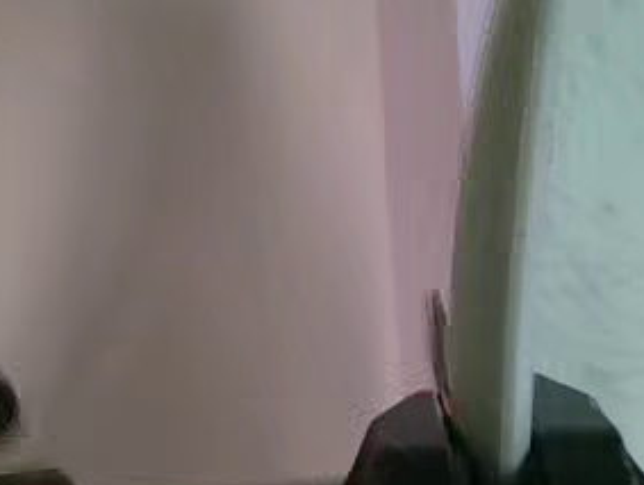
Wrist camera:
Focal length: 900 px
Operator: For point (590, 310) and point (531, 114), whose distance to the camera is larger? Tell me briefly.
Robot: Looking at point (590, 310) and point (531, 114), the one further back is point (590, 310).
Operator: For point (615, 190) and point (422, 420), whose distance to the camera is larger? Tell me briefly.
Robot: Looking at point (615, 190) and point (422, 420), the one further back is point (615, 190).
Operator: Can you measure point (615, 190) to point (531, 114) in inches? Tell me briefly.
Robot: Measured in 3D, the distance from point (615, 190) to point (531, 114) is 1.4 inches.
